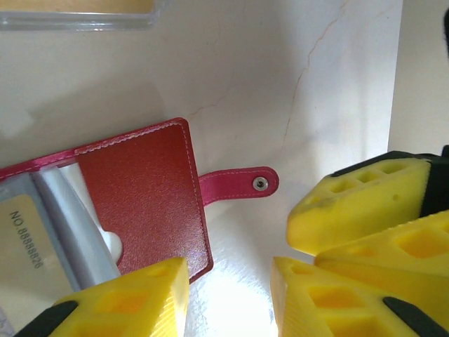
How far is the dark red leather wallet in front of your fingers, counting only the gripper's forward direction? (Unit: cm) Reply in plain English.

The gripper's remaining advance to be level with the dark red leather wallet is 5 cm.

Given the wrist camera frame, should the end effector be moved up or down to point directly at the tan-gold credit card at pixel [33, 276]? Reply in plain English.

To aim directly at the tan-gold credit card at pixel [33, 276], the end effector must shift, in its own camera frame, down.

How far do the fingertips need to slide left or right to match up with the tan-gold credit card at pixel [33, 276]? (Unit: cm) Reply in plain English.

The off-center distance of the tan-gold credit card at pixel [33, 276] from the gripper centerline is 7 cm to the left.

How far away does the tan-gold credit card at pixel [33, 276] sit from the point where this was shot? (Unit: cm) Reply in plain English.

The depth at the tan-gold credit card at pixel [33, 276] is 10 cm.

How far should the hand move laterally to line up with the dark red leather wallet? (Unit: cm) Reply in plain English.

To be in line with the dark red leather wallet, the fingertips should slide 4 cm to the left.

